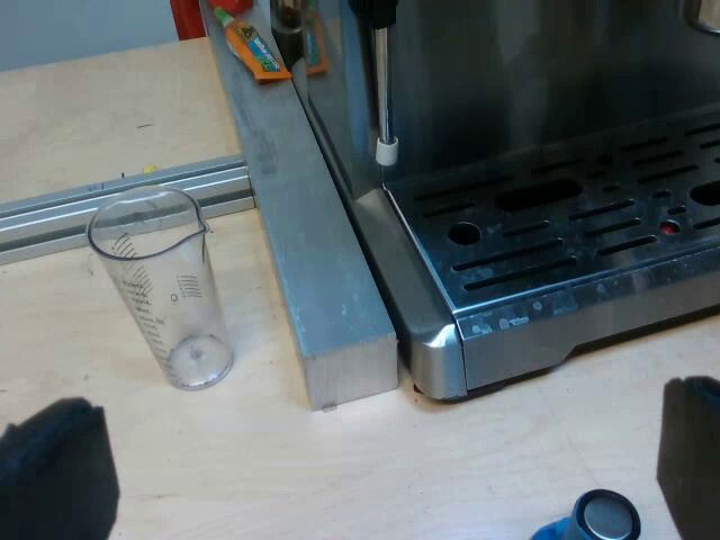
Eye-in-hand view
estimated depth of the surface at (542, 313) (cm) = 35.2
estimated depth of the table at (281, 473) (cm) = 35.2
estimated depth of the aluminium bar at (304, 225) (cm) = 40.6
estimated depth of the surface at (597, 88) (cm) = 42.4
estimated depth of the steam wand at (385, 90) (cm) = 36.9
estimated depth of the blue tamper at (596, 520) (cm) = 26.0
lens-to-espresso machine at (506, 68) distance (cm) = 39.3
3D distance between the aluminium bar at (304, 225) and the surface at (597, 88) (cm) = 20.0
